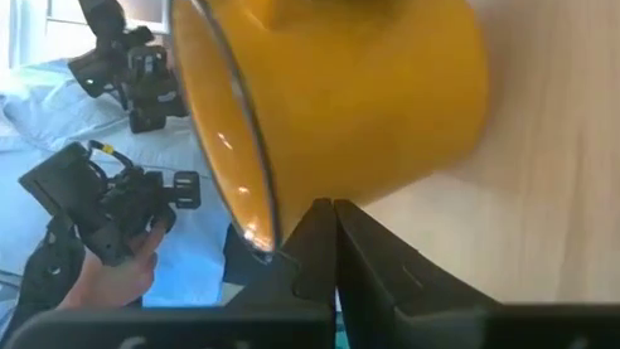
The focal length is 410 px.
<question>Quick one: depth of the spot at pixel 504,234, in inches?</question>
<answer>6.4</answer>
<question>How far into the scene is the spot at pixel 439,337, counting from the camera, in inches?</question>
<answer>1.9</answer>
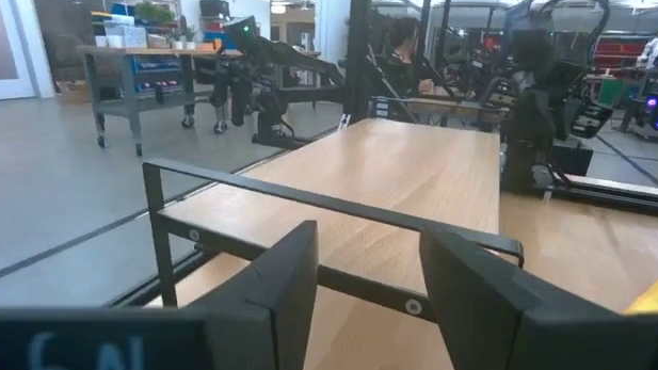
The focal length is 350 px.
<question>Quick one: depth of the spot at pixel 102,223, in inches?</question>
<answer>75.8</answer>
<question>How far into the scene is the spot at pixel 68,54, counting from the camera, in inches?</question>
<answer>145.8</answer>
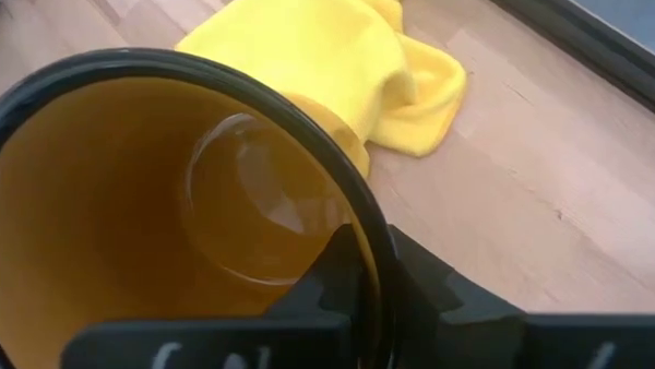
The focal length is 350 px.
<question>Quick one: depth of the spot at pixel 478,109, in inches?</question>
<answer>11.1</answer>
<question>How far into the scene is the spot at pixel 644,125, counting from the camera, in inches?</question>
<answer>10.1</answer>
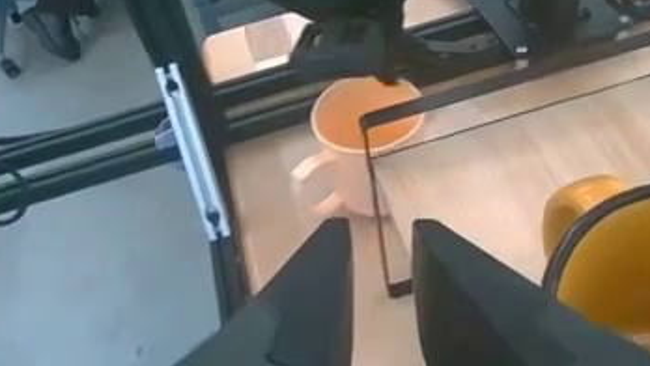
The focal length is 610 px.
<question>Quick one: depth of the spot at pixel 53,88, in inches?</question>
<answer>84.4</answer>
<question>How far into the scene is the spot at pixel 327,68, counting from the camera, in inches?</question>
<answer>15.0</answer>
